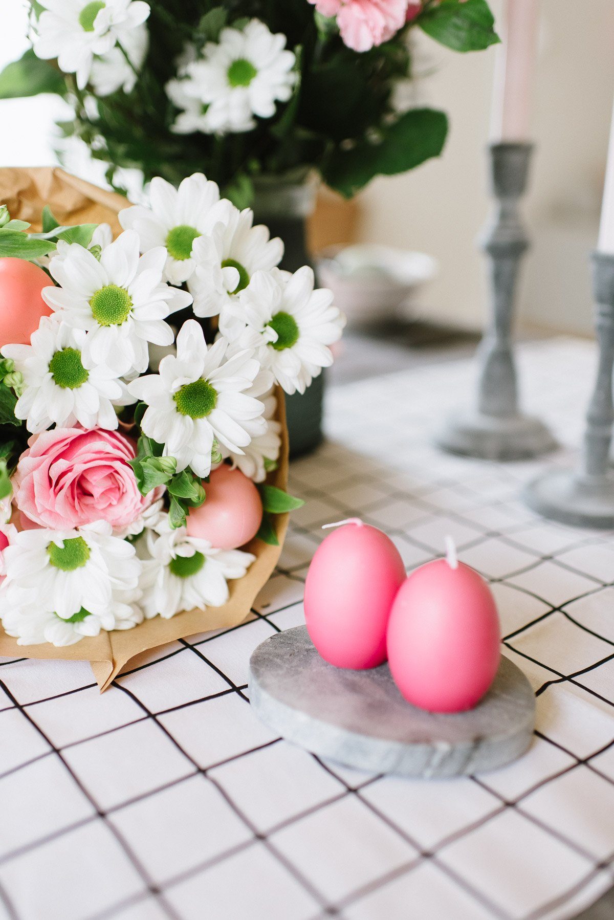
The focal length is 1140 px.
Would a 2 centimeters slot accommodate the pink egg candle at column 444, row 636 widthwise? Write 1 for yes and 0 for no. 0
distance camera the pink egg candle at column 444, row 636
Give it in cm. 41.9 centimeters from the camera.
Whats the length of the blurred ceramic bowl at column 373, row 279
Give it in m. About 0.100 meters, I think.
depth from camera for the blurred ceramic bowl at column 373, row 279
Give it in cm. About 96.5 centimeters from the camera.
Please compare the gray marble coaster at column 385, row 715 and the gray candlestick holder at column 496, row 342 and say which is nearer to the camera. The gray marble coaster sits closer.
